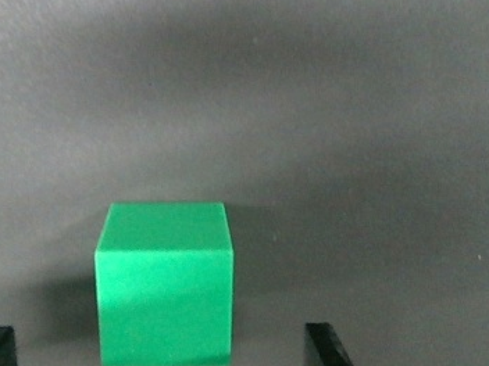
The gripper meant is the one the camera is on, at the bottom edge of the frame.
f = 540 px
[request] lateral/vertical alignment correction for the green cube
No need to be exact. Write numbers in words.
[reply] zero centimetres right, three centimetres up
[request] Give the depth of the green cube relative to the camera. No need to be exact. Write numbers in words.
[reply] fourteen centimetres
